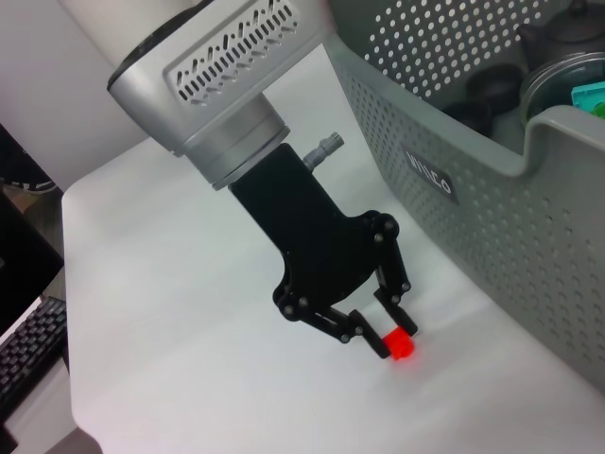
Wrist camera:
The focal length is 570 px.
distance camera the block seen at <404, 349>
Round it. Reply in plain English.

The distance from the camera to the block seen at <404, 349> is 36 cm.

